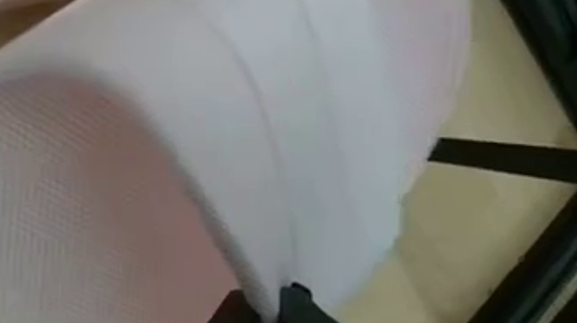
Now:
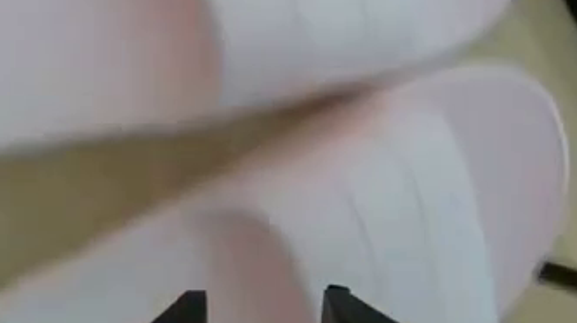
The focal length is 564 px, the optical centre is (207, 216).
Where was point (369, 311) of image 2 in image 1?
on the gripper
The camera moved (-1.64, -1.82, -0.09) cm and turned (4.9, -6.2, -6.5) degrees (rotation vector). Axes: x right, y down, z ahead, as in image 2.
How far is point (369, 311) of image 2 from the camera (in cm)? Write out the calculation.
In image 1: it moves with the camera, so can't triangulate
Depth ~ 9.3 cm
